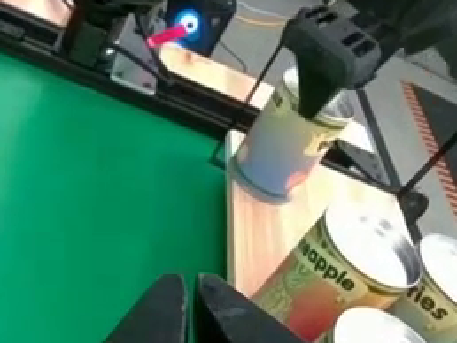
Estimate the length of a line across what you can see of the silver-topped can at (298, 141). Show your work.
Physical size ≈ 6.4 cm
Endpoints: (259, 117), (323, 157)
Size in pixels = √((323 − 259)² + (157 − 117)²) = 75 px
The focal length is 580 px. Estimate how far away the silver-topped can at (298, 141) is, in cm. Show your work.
Depth = focal length × physical size ÷ size in pixels = 580 × 6.4 ÷ 75 = 49.5 cm
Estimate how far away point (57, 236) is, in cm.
45.3
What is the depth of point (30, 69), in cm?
59.6
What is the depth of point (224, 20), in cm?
194.3
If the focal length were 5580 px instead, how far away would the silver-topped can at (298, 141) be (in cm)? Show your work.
Depth = focal length × physical size ÷ size in pixels = 5580 × 6.4 ÷ 75 = 476.2 cm
